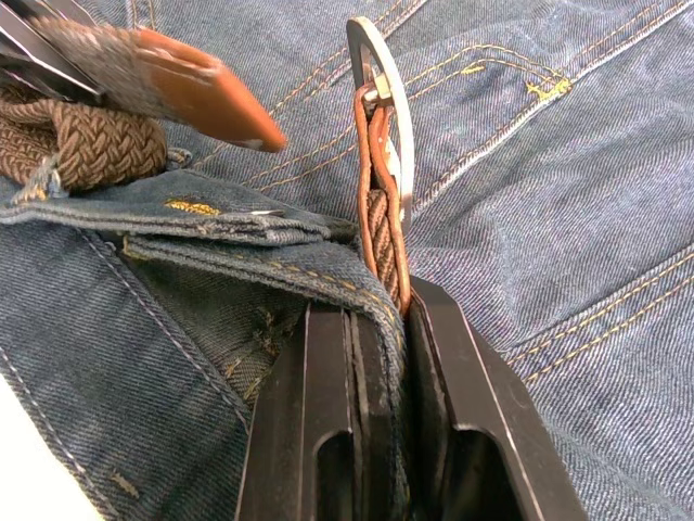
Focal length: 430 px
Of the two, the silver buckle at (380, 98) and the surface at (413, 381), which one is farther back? The silver buckle at (380, 98)
